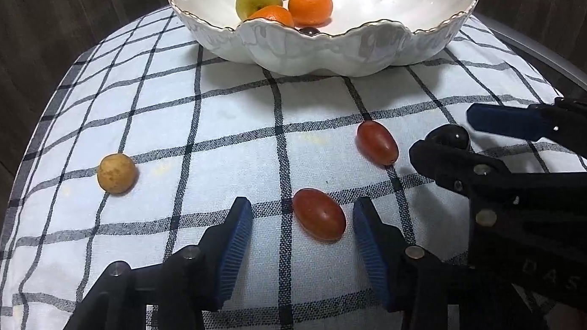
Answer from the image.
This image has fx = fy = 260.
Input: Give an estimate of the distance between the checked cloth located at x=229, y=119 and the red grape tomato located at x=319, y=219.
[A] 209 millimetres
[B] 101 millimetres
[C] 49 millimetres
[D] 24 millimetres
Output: [B]
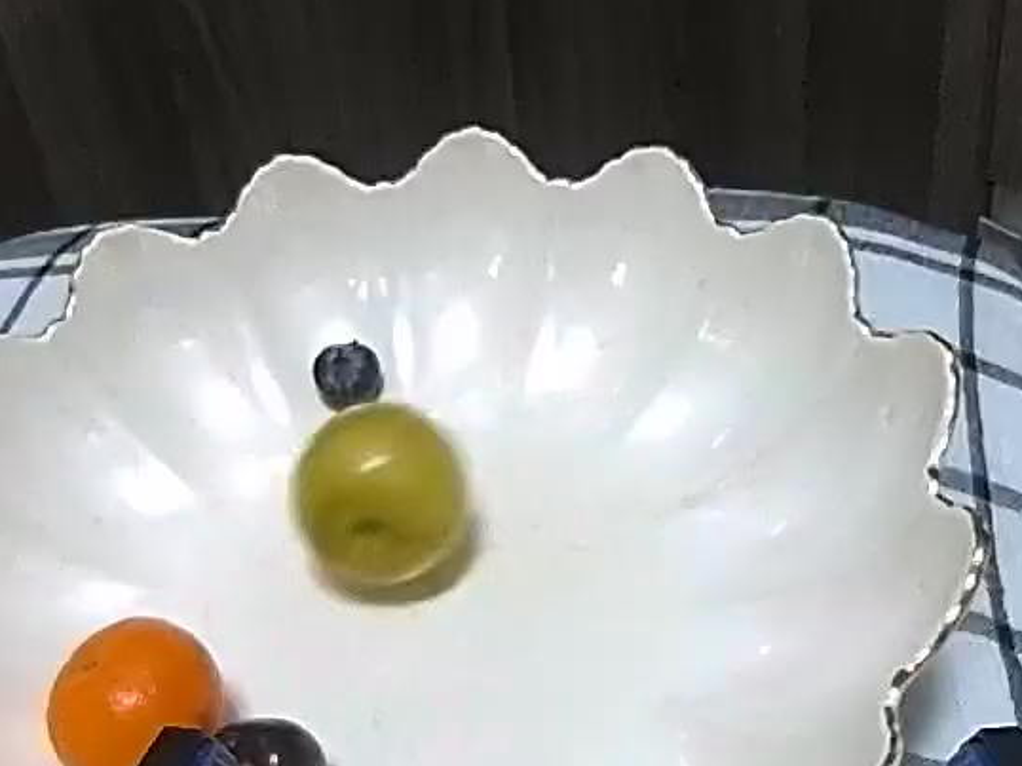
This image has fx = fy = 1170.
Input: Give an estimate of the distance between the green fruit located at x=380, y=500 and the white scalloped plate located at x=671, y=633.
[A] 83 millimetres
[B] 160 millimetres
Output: [A]
